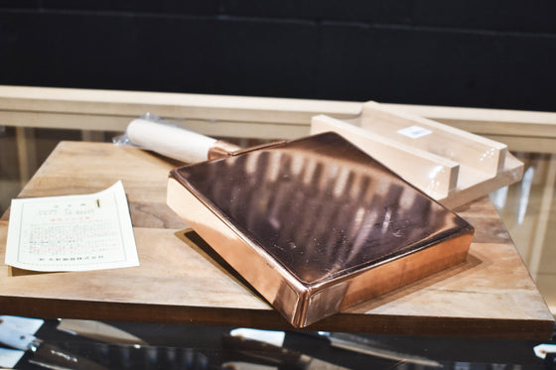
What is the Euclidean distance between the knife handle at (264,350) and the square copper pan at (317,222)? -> Roughly 4.8 in.
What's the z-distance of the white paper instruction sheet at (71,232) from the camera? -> It's about 34.0 in away.
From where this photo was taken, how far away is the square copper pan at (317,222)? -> That's 31.8 in.
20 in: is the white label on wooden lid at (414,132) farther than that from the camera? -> yes
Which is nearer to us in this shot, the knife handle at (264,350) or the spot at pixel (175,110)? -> Pretty sure it's the knife handle at (264,350).
